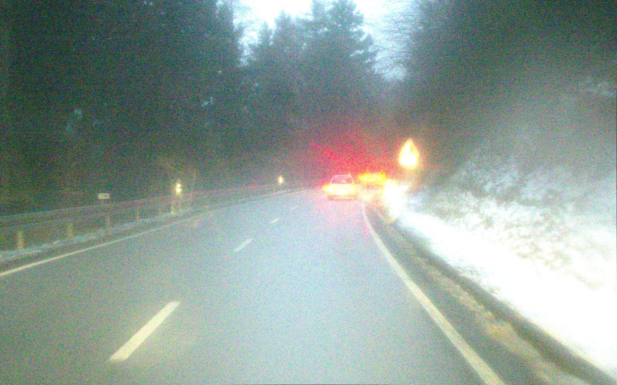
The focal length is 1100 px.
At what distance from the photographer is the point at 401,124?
45.4 m

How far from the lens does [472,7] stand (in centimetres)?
3827

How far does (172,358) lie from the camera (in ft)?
28.8

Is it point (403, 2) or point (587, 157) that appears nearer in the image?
point (587, 157)

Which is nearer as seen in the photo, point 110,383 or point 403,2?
point 110,383

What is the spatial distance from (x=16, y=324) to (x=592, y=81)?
1802cm

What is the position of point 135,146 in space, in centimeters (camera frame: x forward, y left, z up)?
(4472, 696, 170)

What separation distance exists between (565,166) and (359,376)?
13.3 m

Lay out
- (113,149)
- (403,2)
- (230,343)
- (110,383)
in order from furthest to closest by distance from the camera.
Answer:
(403,2) > (113,149) > (230,343) > (110,383)

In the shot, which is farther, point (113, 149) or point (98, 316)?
point (113, 149)

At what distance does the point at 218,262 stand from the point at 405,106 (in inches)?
1115

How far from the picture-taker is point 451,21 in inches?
1764

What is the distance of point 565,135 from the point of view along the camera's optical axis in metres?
21.4

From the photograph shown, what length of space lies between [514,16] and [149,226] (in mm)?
13084

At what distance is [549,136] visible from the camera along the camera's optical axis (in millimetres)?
22717

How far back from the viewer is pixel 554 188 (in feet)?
65.8

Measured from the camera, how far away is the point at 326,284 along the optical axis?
15.0m

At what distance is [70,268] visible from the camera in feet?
55.0

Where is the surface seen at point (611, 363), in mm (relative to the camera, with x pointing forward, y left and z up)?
(8258, -2287, -1309)

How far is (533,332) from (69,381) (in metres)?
4.44

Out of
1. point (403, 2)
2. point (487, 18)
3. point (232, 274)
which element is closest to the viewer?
point (232, 274)

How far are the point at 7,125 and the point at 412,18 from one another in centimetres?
2359

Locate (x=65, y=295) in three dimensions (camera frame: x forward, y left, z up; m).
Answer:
(13.25, 2.91, -1.27)
